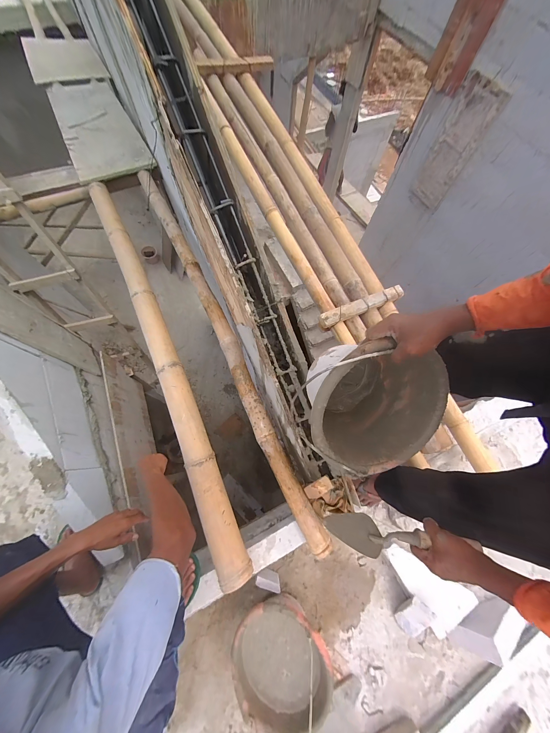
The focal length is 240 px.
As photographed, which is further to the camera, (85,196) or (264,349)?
(85,196)

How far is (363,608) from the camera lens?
86.4cm

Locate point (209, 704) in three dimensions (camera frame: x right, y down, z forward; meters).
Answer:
(-0.211, 1.090, 0.760)

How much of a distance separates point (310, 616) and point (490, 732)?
602 millimetres

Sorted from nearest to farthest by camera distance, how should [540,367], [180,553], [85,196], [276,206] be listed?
1. [180,553]
2. [540,367]
3. [276,206]
4. [85,196]

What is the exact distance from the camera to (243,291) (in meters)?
0.64

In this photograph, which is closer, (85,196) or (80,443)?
(80,443)

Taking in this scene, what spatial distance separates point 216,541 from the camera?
2.283 feet

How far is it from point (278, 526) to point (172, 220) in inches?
55.92

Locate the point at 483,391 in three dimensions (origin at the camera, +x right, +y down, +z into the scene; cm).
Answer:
(54.2, 6.5, 61.3)

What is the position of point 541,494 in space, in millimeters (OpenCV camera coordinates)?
(472, 226, 418)

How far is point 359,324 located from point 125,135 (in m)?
1.60

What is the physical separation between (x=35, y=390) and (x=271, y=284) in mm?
882

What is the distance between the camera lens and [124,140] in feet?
4.13

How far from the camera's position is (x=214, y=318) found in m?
1.00

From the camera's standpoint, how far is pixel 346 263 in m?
1.08

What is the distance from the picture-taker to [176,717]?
0.74 metres

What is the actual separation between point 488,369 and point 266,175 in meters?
1.28

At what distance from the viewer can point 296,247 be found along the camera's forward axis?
42.32 inches

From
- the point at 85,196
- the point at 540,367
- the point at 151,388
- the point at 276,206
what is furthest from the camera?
the point at 151,388

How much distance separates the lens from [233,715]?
2.468 feet

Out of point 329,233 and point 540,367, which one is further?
point 329,233

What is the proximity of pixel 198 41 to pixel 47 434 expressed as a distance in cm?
221.3
